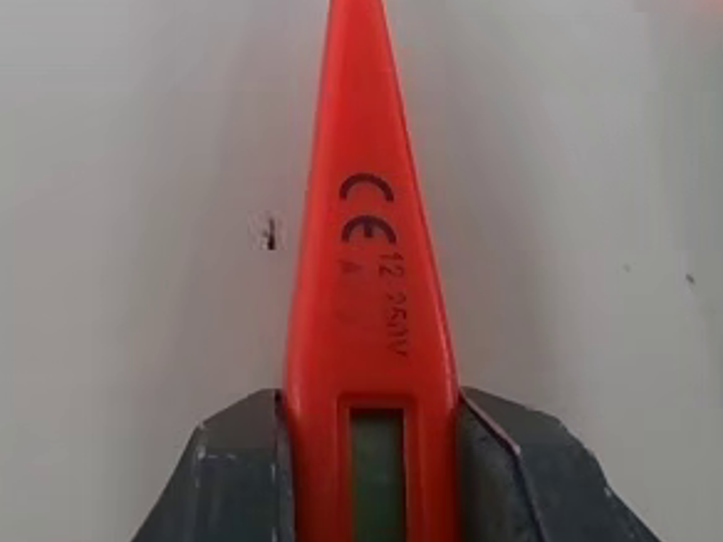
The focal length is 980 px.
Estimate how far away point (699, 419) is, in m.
0.10
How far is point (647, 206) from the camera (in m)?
0.11
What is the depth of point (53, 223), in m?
0.10
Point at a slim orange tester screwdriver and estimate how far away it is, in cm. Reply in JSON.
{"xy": [360, 271], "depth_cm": 9.5}
